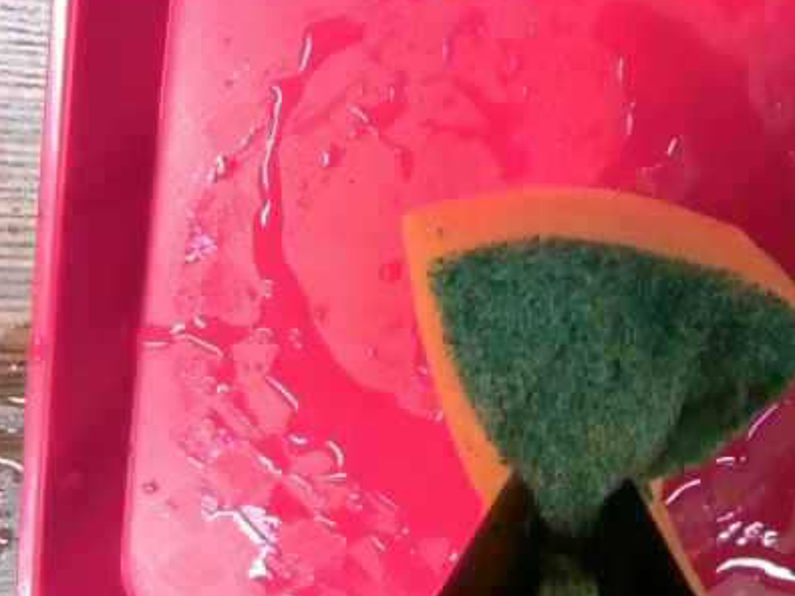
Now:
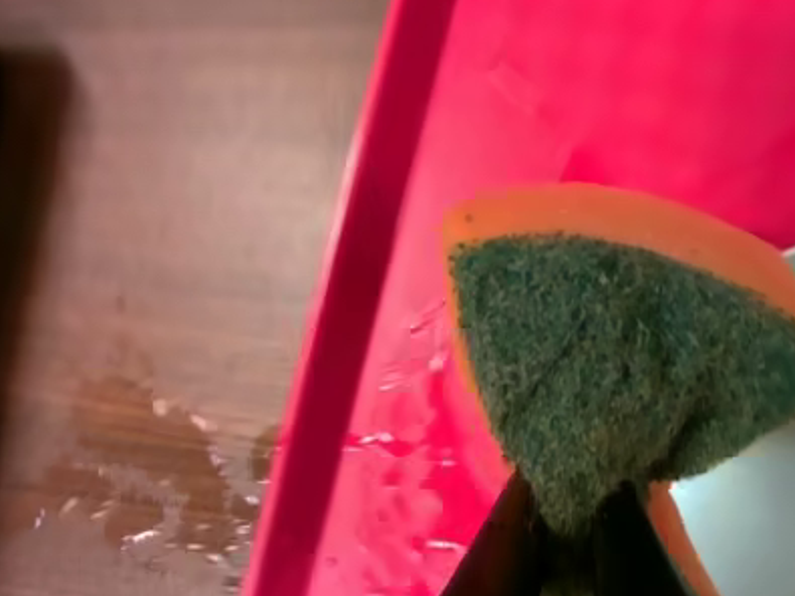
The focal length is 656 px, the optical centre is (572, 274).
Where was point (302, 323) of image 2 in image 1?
[33, 172]
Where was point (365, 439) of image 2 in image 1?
[173, 330]
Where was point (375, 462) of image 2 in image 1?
[192, 356]
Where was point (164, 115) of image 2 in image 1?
out of view
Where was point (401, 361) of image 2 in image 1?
[209, 219]
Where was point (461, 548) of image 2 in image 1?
[330, 444]
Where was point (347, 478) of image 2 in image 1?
[153, 380]
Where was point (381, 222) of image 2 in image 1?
[140, 11]
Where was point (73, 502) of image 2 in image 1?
out of view
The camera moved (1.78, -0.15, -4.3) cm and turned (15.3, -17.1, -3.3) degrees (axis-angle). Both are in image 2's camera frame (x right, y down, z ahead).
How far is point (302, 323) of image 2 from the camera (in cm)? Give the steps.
In image 1: (33, 172)
Lens distortion: too large to triangulate
Depth by eye ≈ 20.8 cm
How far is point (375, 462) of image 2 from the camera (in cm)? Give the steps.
In image 1: (192, 356)
Lens distortion: small
With the camera's turn undone = (192, 356) rotated by (-15.3, 17.1, 3.3) degrees = (398, 508)
Shift in y = 508 − 462 = 46 px
Pixels from centre = 508 − 274 = 234 px
Depth = (focal length × move down − pixels from centre × move ahead) / shift = (656 × (-0.15) − 234 × (-4.3)) / 46 = (-98.4 − (-1006.2)) / 46 = 907.8 / 46 = 19.7 cm
